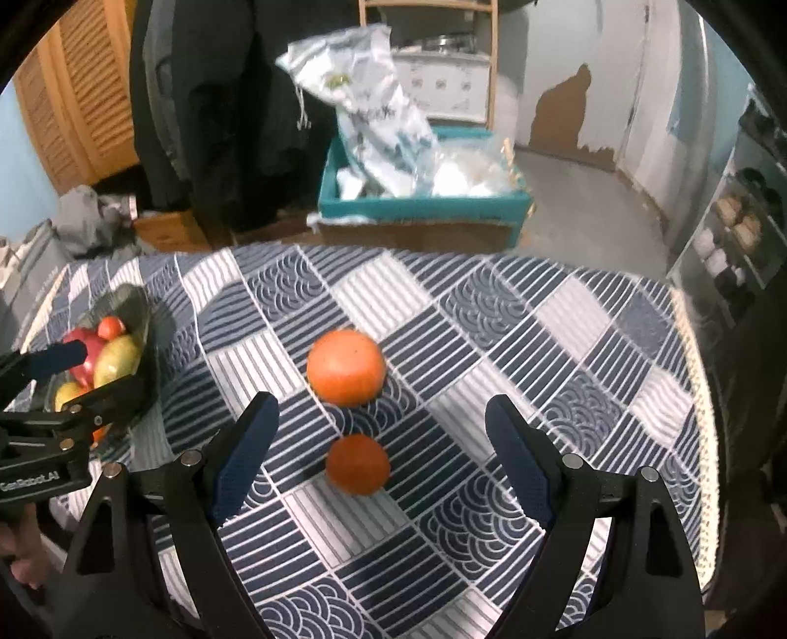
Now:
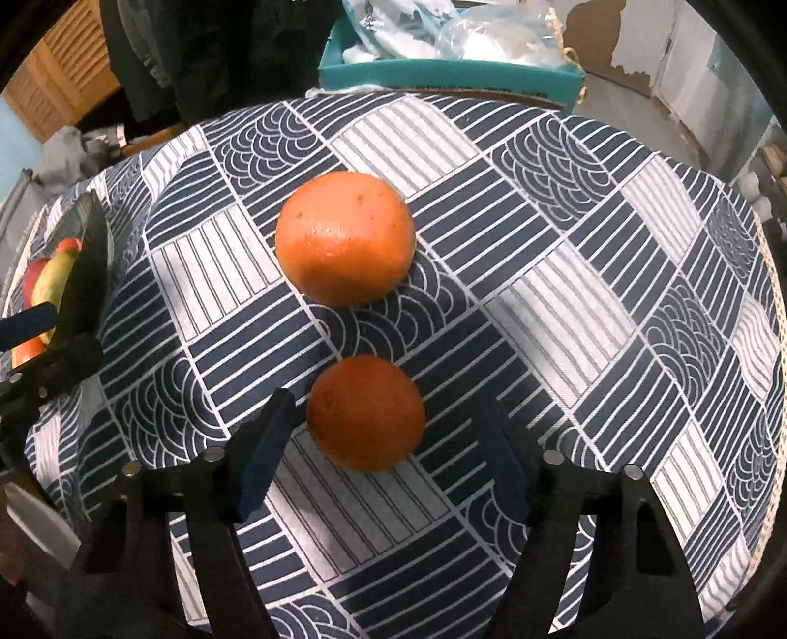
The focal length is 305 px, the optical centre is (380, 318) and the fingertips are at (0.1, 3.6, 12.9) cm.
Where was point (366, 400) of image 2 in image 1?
[357, 456]
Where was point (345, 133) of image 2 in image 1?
[342, 284]
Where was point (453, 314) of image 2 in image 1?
[408, 410]
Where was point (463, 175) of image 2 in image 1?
[419, 318]
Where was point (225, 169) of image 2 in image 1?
[257, 300]
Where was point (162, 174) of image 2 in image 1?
[201, 288]
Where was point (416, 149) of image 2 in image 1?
[389, 299]
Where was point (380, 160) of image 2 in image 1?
[365, 307]
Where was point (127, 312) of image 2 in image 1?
[189, 397]
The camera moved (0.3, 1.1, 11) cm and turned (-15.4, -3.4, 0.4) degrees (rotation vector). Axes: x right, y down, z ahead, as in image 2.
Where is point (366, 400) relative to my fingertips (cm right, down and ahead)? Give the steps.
Same point in image 1: (357, 456)
Lens distortion: too large to triangulate
Depth ≈ 10.3 cm
Right of the camera = (x - centre x) · depth / focal length = (366 - 380) · 10.3 / 305 = -0.5 cm
Down from the camera = (y - centre y) · depth / focal length = (400 - 318) · 10.3 / 305 = 2.8 cm
From the fingertips = (right, down, depth) - fingertips = (-0.5, 2.8, 10.3) - (0.1, 3.6, 12.9) = (-0.6, -0.8, -2.6) cm
Between the fingers? maybe
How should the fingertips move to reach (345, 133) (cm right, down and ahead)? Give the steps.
Same point in image 1: (342, 284)
Lens distortion: too large to triangulate
Depth ≈ 18.1 cm
Right of the camera ≈ -2.4 cm
Down from the camera ≈ -12.7 cm
From the fingertips = (right, down, depth) - fingertips = (-2.4, -12.7, 18.1) - (0.1, 3.6, 12.9) = (-2.5, -16.3, 5.2) cm
Between the fingers? no
